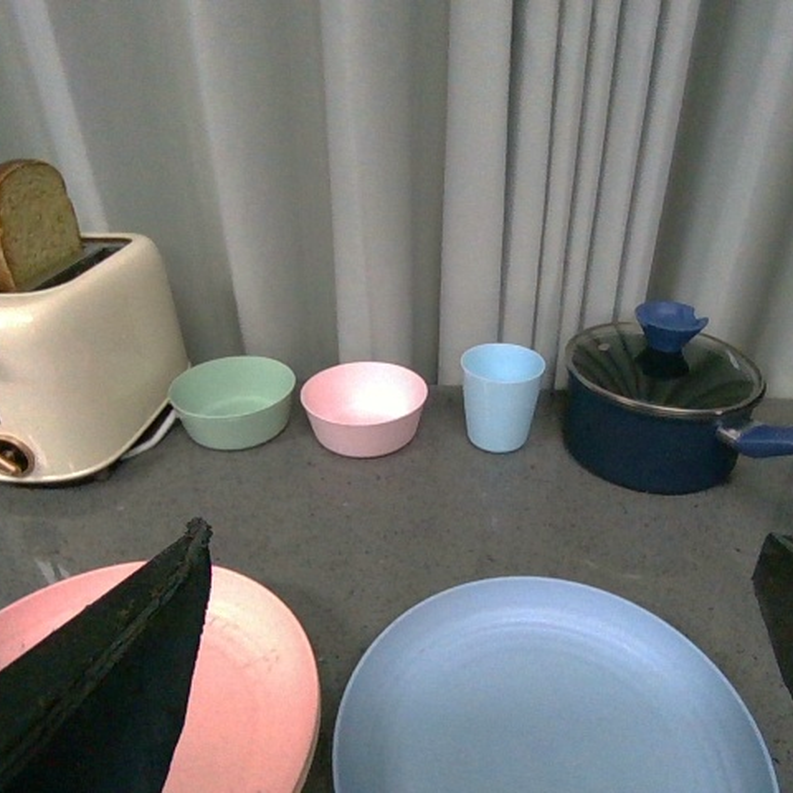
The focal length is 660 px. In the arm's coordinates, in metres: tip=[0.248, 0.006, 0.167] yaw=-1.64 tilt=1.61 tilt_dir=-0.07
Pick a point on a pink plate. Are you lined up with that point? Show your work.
Pink plate: at (250, 734)
Spot straight below the gripper: below the image
Offset right in the image: about -0.112 m
Offset up in the image: about 0.157 m
Image right, in the arm's axes = (cos(yaw), sin(yaw)) = (cos(-1.64), sin(-1.64)) = (-0.069, -0.998)
Image up, in the arm's axes = (-sin(yaw), cos(yaw)) = (0.998, -0.069)
Move = offset right * image right + offset up * image up = -0.112 * (-0.069, -0.998) + 0.157 * (0.998, -0.069) = (0.164, 0.101) m
New position = tip + move = (0.248, 0.006) + (0.164, 0.101) = (0.412, 0.107) m
Length of the move = sqrt(0.164^2 + 0.101^2) = 0.193 m
Lined up (within 0.02 m)? 0.193 >= 0.02, so no
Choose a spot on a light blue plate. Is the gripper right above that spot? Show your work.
Light blue plate: at (511, 684)
Spot straight below the gripper: below the image
Offset right in the image: about 0.036 m
Offset up in the image: about 0.192 m
Image right, in the arm's axes = (cos(yaw), sin(yaw)) = (cos(-1.64), sin(-1.64)) = (-0.069, -0.998)
Image up, in the arm's axes = (-sin(yaw), cos(yaw)) = (0.998, -0.069)
Move = offset right * image right + offset up * image up = 0.036 * (-0.069, -0.998) + 0.192 * (0.998, -0.069) = (0.189, -0.049) m
New position = tip + move = (0.248, 0.006) + (0.189, -0.049) = (0.437, -0.043) m
Length of the move = sqrt(0.189^2 + (-0.049)^2) = 0.195 m
Lined up (within 0.02 m)? 0.195 >= 0.02, so no
